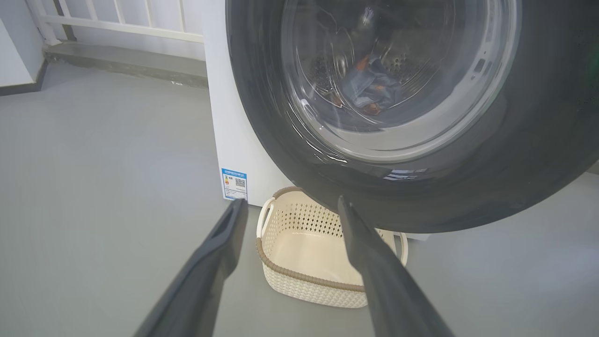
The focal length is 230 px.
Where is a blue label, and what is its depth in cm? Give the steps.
Position in the image: (234, 184)
Opposite edges: (222, 184), (247, 183)
Size in the image = √((247 - 222)² + (184 - 183)²) = 25 px
Actual size ≈ 6.7 cm
Depth = focal length × actual size / size in the image = 230 × 6.7 / 25 = 61.6 cm
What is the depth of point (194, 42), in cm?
112.8
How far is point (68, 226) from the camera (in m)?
0.519
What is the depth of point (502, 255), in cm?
60.0
